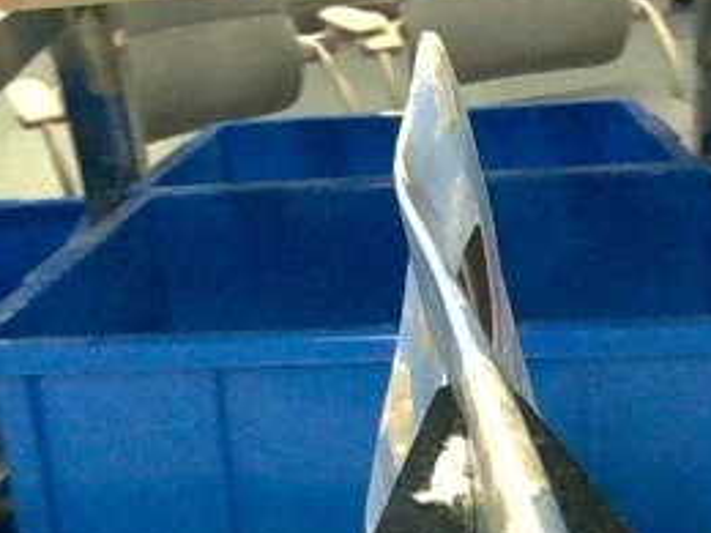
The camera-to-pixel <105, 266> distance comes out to 772 millimetres.
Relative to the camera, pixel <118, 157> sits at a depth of 1191 millimetres.
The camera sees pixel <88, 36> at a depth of 1126 millimetres.
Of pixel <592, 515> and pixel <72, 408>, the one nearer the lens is pixel <592, 515>.
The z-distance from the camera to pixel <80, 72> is 1149 millimetres.
